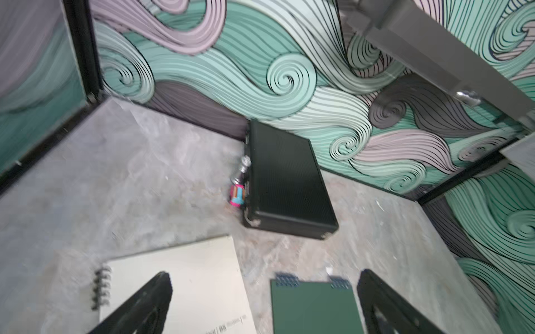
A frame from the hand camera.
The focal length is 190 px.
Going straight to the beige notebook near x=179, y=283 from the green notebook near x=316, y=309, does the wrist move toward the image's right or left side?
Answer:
left
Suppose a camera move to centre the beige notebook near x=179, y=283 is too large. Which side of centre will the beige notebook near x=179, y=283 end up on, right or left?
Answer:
right
